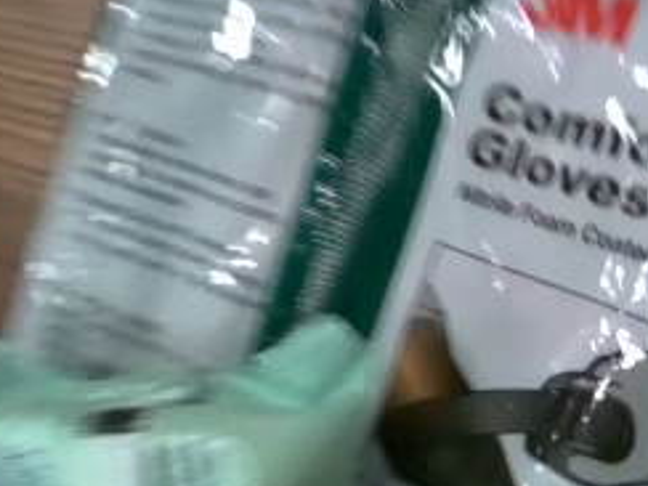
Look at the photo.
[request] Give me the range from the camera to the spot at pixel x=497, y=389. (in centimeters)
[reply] About 13.1 centimeters.
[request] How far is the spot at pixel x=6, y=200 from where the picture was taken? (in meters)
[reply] About 0.186 meters.
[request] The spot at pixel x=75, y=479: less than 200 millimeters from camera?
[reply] Yep.
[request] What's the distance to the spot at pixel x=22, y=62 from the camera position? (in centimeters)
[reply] About 18.5 centimeters.
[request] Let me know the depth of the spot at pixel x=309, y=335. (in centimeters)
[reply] About 14.1 centimeters.
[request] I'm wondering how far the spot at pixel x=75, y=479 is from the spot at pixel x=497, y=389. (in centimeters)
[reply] About 6.4 centimeters.
